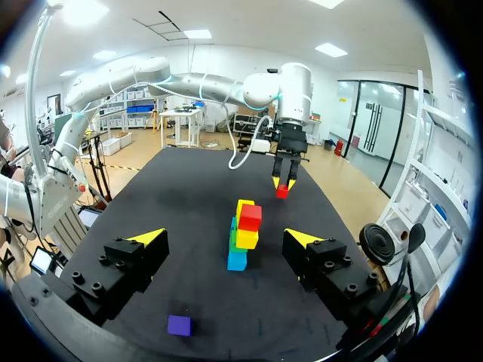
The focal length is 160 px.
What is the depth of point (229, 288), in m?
0.217
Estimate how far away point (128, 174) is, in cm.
189.9
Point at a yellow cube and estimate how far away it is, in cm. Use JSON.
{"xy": [247, 239], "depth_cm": 22.6}
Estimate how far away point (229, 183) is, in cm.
51.1
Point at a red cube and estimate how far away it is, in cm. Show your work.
Position in the image: (250, 215)
Edges: (248, 230), (252, 205)
Apparent size = sqrt((252 - 248)**2 + (230 - 205)**2) = 25 px
Physical size ~ 3.8 cm
Distance from the camera = focal length * physical size / apparent size = 160 * 3.8 / 25 = 24.3 cm
